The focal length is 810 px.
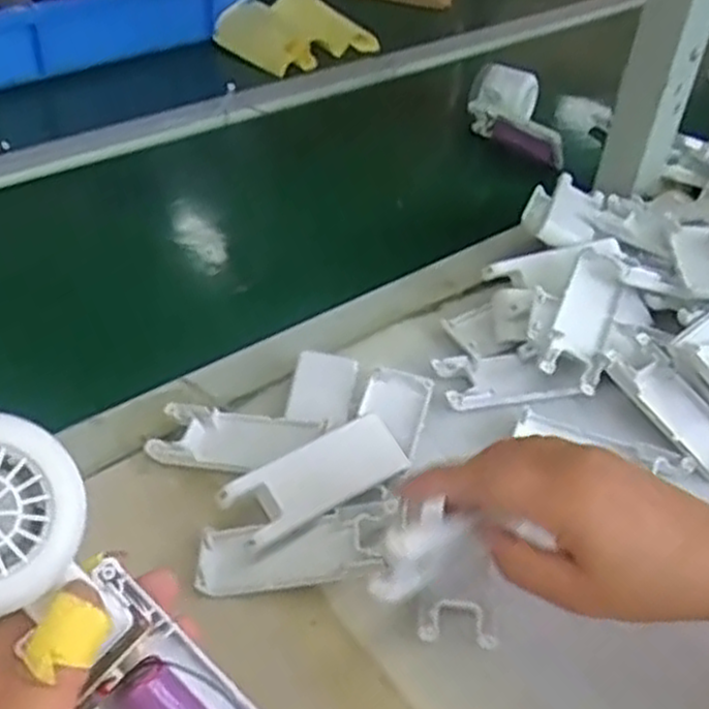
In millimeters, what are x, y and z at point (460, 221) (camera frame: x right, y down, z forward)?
(160, -201, 1238)

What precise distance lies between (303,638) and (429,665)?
63mm

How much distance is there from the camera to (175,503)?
45.7cm

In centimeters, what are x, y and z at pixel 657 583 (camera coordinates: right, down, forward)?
(12.4, 9.4, 33.5)

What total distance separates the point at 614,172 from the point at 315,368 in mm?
350

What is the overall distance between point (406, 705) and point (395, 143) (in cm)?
100.1

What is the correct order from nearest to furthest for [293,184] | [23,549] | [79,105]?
[23,549]
[79,105]
[293,184]

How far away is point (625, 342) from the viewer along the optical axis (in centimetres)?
55.1

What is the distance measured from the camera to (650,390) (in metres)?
0.525

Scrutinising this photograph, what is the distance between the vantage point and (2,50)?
81.6 centimetres

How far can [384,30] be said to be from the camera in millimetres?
1145

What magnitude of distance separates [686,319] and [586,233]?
0.105m

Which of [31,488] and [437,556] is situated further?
[437,556]

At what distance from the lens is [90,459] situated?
47.7cm

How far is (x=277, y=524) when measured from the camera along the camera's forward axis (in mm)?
421

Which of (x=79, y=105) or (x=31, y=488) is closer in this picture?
(x=31, y=488)

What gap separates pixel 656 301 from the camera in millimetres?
569

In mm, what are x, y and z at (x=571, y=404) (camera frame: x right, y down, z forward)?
(140, 33, 529)

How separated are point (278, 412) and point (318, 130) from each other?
3.004 ft

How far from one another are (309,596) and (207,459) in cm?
10.2

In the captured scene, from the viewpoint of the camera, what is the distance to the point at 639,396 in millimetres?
515

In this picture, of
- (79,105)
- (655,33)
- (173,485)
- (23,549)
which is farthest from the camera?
(79,105)

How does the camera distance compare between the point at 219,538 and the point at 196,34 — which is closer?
the point at 219,538
